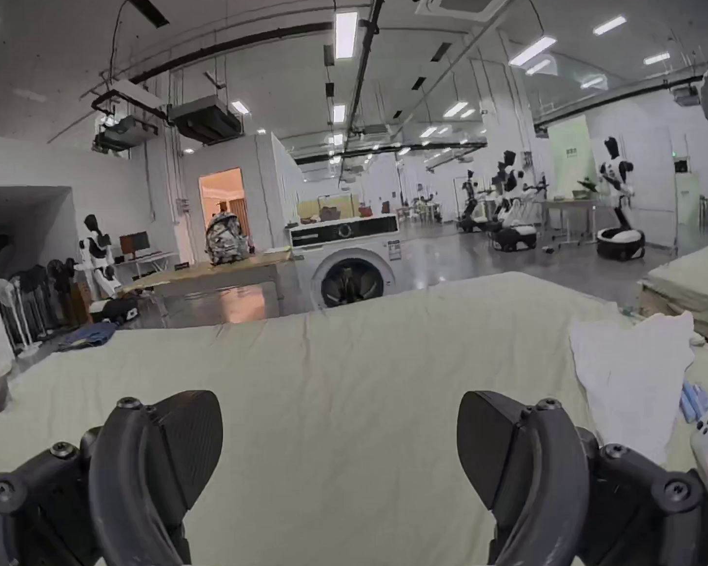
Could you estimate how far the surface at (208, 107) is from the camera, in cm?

399.1 centimetres.

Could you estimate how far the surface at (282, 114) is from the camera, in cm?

731.1 centimetres.

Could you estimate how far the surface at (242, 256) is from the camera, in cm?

139.8 centimetres.

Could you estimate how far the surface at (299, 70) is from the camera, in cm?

611.4 centimetres.

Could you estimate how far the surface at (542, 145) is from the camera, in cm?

517.9 centimetres.

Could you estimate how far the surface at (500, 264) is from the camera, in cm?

335.2 centimetres.

